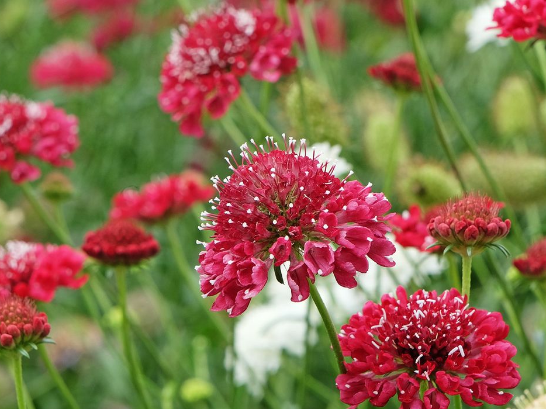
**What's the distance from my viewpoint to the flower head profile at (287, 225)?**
about 34.3 centimeters

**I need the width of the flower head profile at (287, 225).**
about 5.3 centimeters

